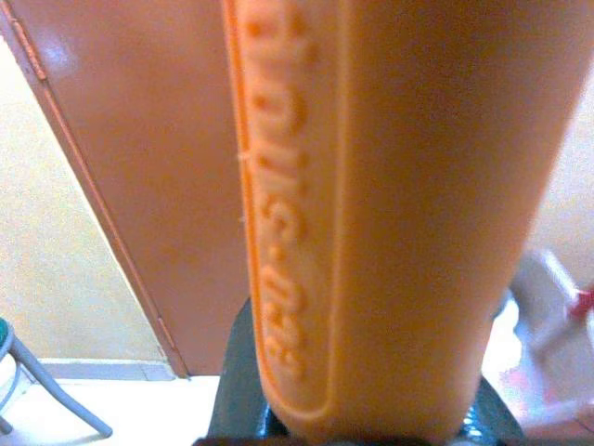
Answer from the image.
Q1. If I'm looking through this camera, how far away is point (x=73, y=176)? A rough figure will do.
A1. About 78 centimeters.

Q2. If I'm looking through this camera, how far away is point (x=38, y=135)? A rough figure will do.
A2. About 74 centimeters.

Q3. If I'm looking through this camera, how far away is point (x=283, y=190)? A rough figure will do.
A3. About 5 centimeters.

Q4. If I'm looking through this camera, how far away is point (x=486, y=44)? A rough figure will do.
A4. About 4 centimeters.

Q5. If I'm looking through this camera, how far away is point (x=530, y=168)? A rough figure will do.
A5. About 4 centimeters.

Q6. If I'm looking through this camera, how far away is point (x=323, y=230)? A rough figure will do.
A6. About 5 centimeters.

